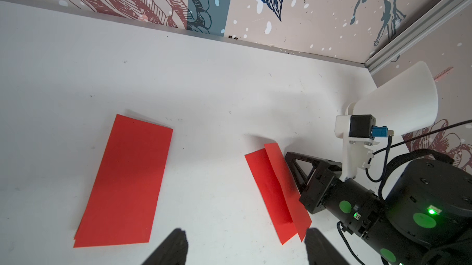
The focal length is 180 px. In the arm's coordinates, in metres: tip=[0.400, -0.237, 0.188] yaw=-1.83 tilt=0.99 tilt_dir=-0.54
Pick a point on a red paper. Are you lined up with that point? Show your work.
Red paper: pixel (118, 215)
Where the gripper would land if lowered straight down: (197, 232)
Gap right in the picture ≈ -0.095 m
Gap up in the picture ≈ 0.017 m
Picture right, in the arm's axes = (cos(yaw), sin(yaw)) = (cos(-1.83), sin(-1.83)) = (-0.256, -0.967)
Picture up, in the arm's axes = (-sin(yaw), cos(yaw)) = (0.967, -0.256)
Move = gap right × picture right + gap up × picture up = -0.095 × (-0.256, -0.967) + 0.017 × (0.967, -0.256) = (0.041, 0.088) m
New position = tip + move = (0.400, -0.237) + (0.041, 0.088) = (0.441, -0.149) m
Distance to move = √(0.041² + 0.088²) = 0.097 m
Lined up (within 0.02 m)? 0.097 ≥ 0.02, so no
